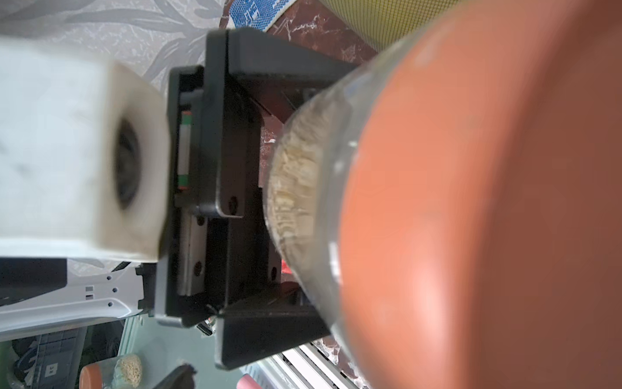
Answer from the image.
distance from camera to point x=153, y=358?
A) 78.1 inches B) 28.5 inches C) 129.3 inches D) 47.2 inches
B
camera to point x=211, y=88 longer than camera to point x=177, y=8?
A) No B) Yes
A
Need depth of point x=240, y=136 from the camera.
A) 5.2 inches B) 2.4 inches C) 11.2 inches
A
